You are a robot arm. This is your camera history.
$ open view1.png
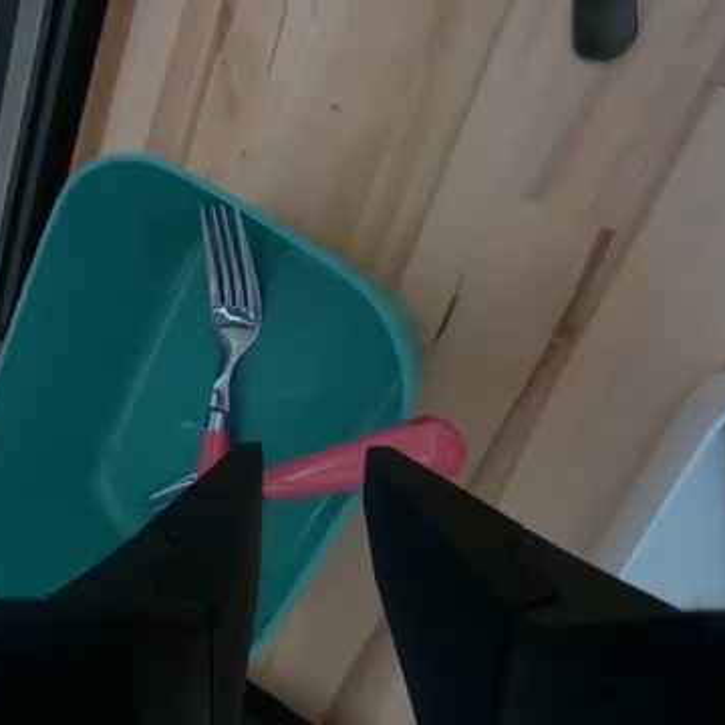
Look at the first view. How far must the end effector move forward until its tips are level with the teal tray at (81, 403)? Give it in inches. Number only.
7.3
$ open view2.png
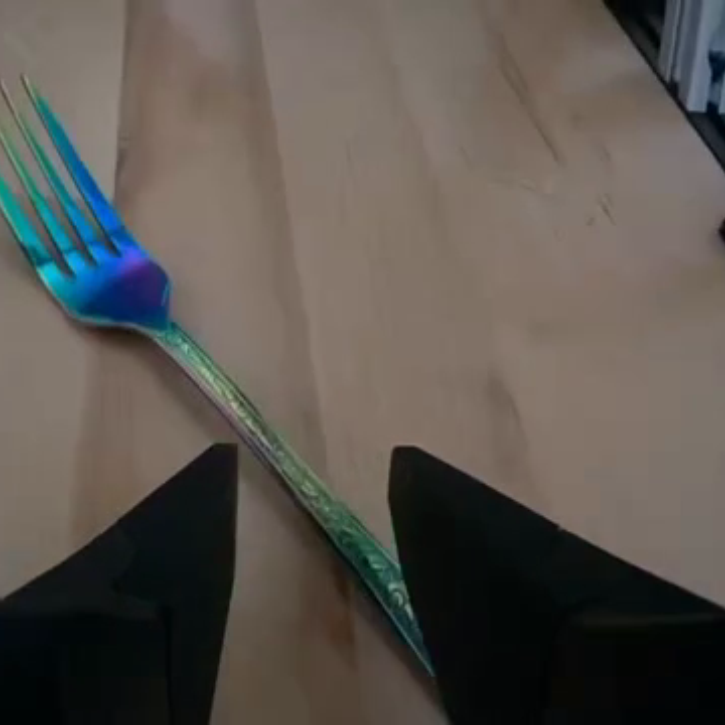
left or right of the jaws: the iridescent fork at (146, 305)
left
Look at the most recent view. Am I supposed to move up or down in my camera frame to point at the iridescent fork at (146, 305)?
up
